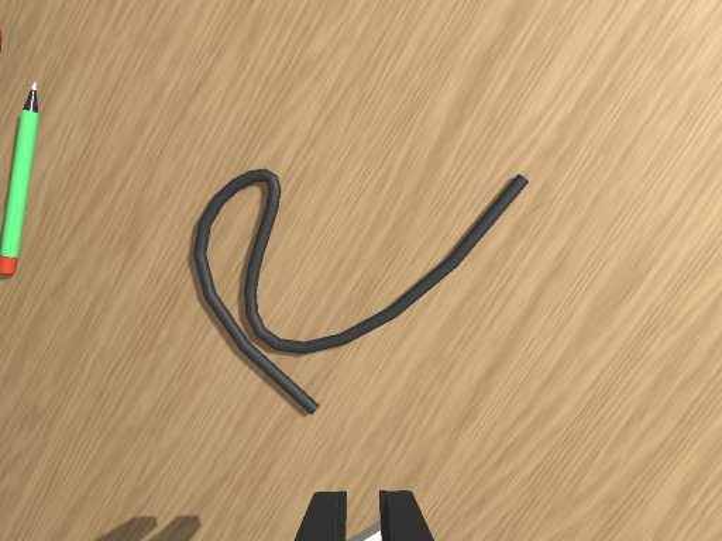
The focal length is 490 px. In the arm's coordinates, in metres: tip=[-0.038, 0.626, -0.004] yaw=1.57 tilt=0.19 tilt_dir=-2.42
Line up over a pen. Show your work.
Pen: pixel (19, 183)
Spot straight below the gripper: (388, 385)
Gap right in the picture ≈ -0.175 m
Gap up in the picture ≈ 0.096 m
Picture right, in the arm's axes = (cos(yaw), sin(yaw)) = (cos(1.57), sin(1.57)) = (0.001, 1.000)
Picture up, in the arm's axes = (-sin(yaw), cos(yaw)) = (-1.000, 0.001)
Move = gap right × picture right + gap up × picture up = -0.175 × (0.001, 1.000) + 0.096 × (-1.000, 0.001) = (-0.096, -0.175) m
Target = tip + move = (-0.038, 0.626) + (-0.096, -0.175) = (-0.134, 0.451) m
Length of the move = √((-0.096)² + (-0.175)²) = 0.200 m
Lined up already (within 0.02 m)? 0.200 ≥ 0.02, so no
